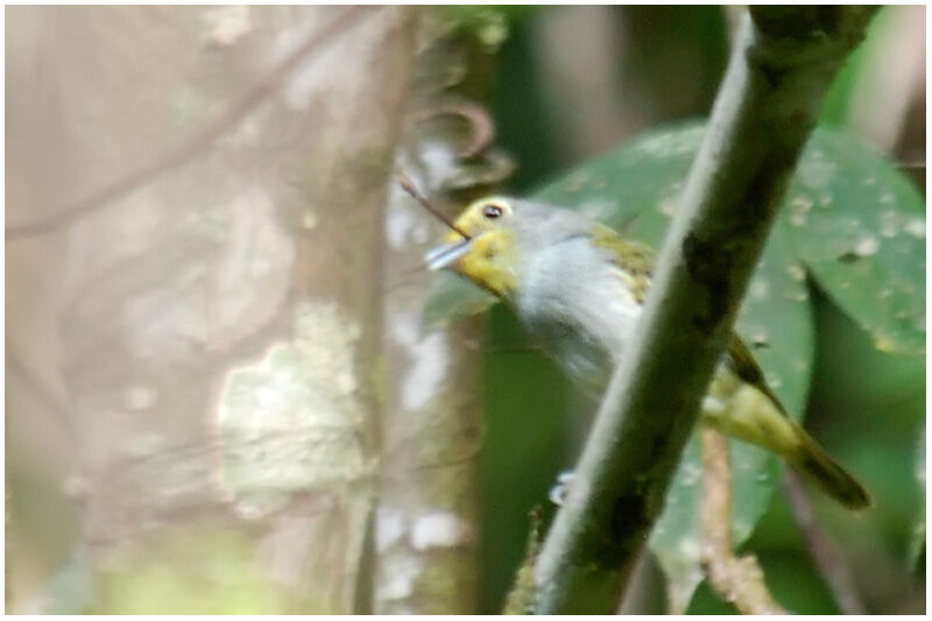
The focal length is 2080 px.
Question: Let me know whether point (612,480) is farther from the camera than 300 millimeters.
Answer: Yes.

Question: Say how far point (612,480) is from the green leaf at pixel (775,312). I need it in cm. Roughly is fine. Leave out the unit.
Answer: 10

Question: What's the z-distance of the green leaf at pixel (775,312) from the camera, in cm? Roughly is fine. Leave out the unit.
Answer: 52

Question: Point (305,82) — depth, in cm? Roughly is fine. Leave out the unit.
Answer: 50

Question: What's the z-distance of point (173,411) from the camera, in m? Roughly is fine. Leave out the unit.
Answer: 0.47

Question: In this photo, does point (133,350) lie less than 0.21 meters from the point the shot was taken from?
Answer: No.

